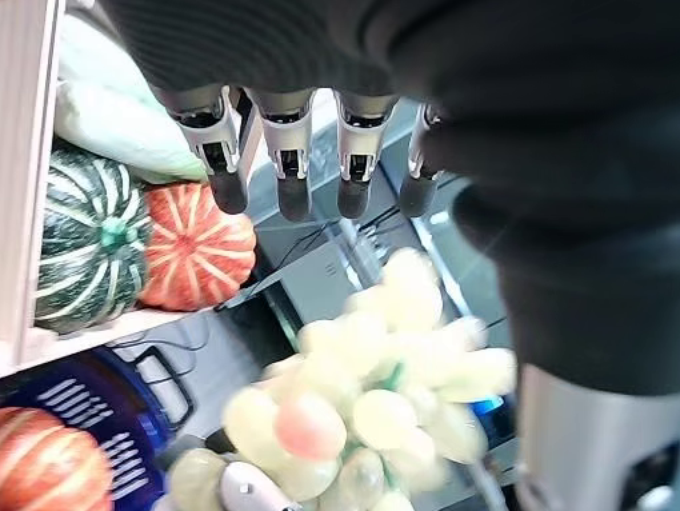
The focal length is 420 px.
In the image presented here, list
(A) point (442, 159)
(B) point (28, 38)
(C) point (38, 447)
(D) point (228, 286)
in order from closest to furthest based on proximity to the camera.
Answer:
(A) point (442, 159) < (B) point (28, 38) < (C) point (38, 447) < (D) point (228, 286)

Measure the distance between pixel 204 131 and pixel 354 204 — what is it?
78 millimetres

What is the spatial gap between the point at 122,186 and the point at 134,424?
0.361 metres

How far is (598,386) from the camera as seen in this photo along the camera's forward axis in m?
0.079

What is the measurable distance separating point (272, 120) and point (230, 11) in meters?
0.080

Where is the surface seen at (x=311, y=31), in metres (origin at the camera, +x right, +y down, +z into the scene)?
(-0.005, -0.036, 0.072)

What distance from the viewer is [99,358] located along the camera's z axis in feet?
1.944

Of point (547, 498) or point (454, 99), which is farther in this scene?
point (547, 498)

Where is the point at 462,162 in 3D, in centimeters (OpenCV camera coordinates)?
(1.9, -1.4, 6.7)

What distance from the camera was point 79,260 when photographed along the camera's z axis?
1.419 feet

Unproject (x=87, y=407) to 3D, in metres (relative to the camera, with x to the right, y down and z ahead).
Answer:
(-0.379, 0.228, 0.592)

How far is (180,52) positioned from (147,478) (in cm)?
66.5

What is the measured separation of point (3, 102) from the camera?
0.365 m

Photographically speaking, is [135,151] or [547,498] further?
[135,151]

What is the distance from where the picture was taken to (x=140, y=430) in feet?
1.973

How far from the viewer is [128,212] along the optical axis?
492mm

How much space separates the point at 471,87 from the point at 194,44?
1.99 inches

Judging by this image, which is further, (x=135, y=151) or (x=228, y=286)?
(x=228, y=286)

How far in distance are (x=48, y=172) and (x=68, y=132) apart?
56 millimetres

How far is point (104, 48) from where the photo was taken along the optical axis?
1.397ft

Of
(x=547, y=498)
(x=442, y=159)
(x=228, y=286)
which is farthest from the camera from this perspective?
(x=228, y=286)

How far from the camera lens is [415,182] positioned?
16.5 centimetres

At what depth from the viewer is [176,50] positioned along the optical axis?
8.1 centimetres
